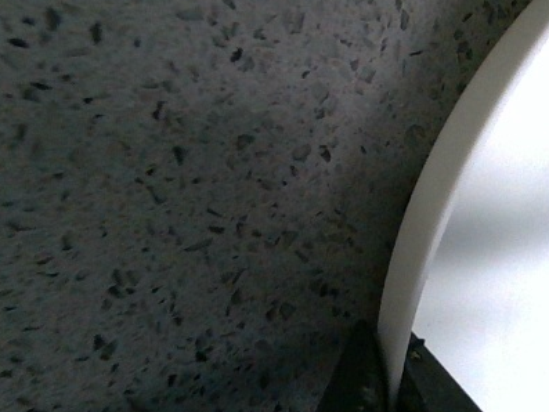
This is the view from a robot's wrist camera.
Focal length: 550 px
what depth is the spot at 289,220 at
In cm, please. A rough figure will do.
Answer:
about 9 cm
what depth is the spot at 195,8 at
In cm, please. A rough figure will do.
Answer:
about 8 cm
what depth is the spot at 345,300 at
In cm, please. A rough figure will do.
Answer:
about 10 cm
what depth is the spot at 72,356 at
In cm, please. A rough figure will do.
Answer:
about 8 cm
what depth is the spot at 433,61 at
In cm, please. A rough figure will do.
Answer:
about 9 cm
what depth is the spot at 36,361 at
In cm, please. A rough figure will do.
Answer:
about 8 cm
